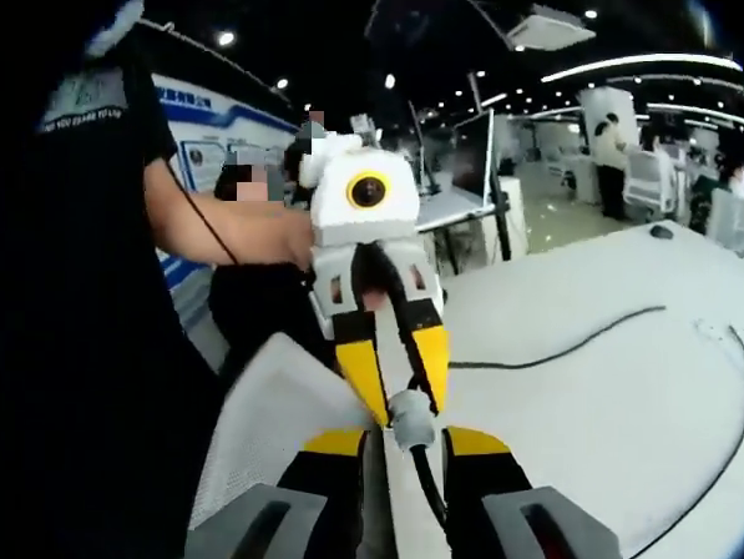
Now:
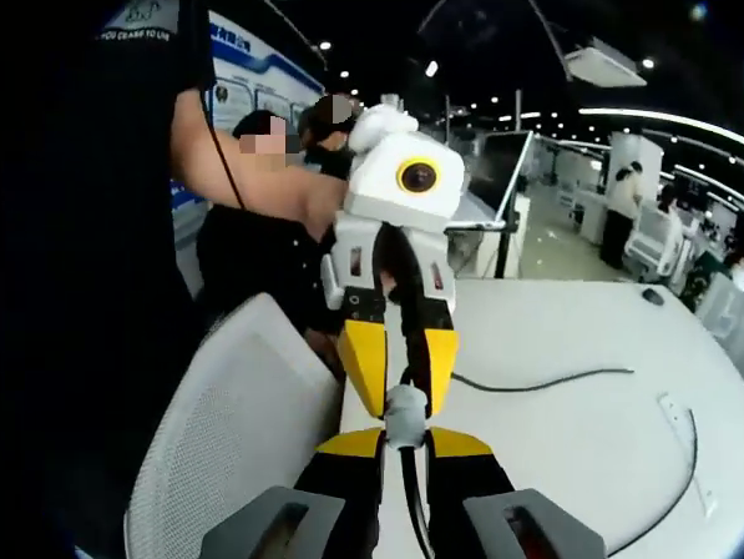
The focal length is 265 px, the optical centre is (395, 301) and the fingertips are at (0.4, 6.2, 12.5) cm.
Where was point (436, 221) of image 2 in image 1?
[403, 226]
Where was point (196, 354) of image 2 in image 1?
[224, 406]
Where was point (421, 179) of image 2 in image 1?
[371, 192]
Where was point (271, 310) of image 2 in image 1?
[287, 346]
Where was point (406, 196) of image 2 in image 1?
[364, 213]
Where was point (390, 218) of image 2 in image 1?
[361, 238]
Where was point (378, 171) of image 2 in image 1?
[330, 198]
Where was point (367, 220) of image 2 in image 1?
[341, 246]
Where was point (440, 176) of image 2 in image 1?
[389, 184]
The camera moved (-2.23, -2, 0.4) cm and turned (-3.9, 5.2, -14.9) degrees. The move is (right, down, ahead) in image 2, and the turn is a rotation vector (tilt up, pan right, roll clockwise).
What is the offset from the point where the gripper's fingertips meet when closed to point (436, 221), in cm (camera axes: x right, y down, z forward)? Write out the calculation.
In image 1: (403, 226)
Lens distortion: small
Corrected for the turn = (403, 226) rotated by (3.9, -5.2, 14.9) degrees = (401, 208)
Shift in x = 401 − 436 = -35 px
Pixels from centre = 401 − 395 = 6 px
Depth = (focal length × move right − pixels from centre × move ahead) / shift = (265 × (-2.23) − 6 × 0.4) / (-35) = (-590.95 − 2.4) / (-35) = -593.35 / (-35) = 17.0 cm
Right of the camera ≈ 2.7 cm
Down from the camera ≈ -5.3 cm
Offset = (right, down, depth) − fingertips = (2.7, -5.3, 17.0) − (0.4, 6.2, 12.5) = (2.3, -11.5, 4.5) cm
Would the fingertips close on that exact spot? no
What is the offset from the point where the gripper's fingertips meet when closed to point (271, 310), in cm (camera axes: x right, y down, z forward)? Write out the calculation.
In image 1: (287, 346)
Lens distortion: too large to triangulate
Depth ≈ 32.5 cm
Right of the camera ≈ -16.6 cm
Down from the camera ≈ 1.1 cm
Offset = (right, down, depth) − fingertips = (-16.6, 1.1, 32.5) − (0.4, 6.2, 12.5) = (-17.0, -5.1, 20.0) cm
Would the fingertips close on that exact spot? no
